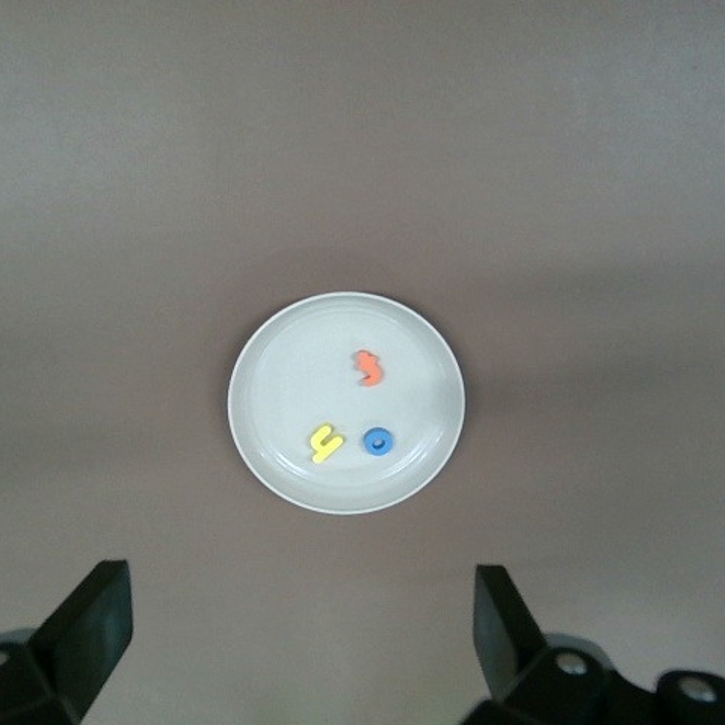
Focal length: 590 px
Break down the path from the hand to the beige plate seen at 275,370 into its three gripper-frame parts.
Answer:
left by 4.6 centimetres, up by 1.6 centimetres, forward by 34.0 centimetres
